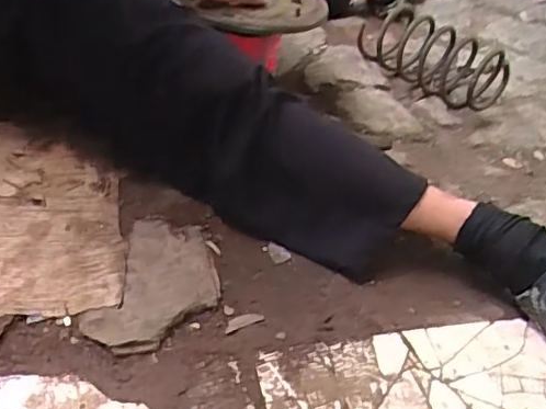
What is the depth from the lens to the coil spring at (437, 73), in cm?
126.9
